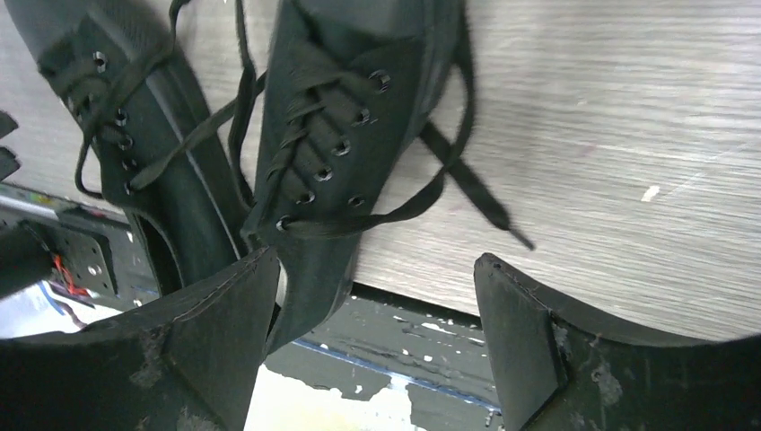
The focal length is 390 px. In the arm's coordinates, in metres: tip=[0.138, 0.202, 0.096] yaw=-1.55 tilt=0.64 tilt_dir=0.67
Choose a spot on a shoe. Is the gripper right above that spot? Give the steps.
Shoe: at (363, 56)
Where the gripper would land: (430, 202)
Error right in the picture ≈ -0.024 m
Error up in the picture ≈ 0.074 m
Picture right, in the arm's axes = (cos(yaw), sin(yaw)) = (cos(-1.55), sin(-1.55)) = (0.021, -1.000)
Picture up, in the arm's axes = (-sin(yaw), cos(yaw)) = (1.000, 0.021)
Move = error right * picture right + error up * picture up = -0.024 * (0.021, -1.000) + 0.074 * (1.000, 0.021) = (0.073, 0.026) m
Goal = tip + move = (0.138, 0.202) + (0.073, 0.026) = (0.211, 0.228) m
Distance to move = sqrt(0.073^2 + 0.026^2) = 0.077 m
Lined up (within 0.02 m)? 0.077 >= 0.02, so no
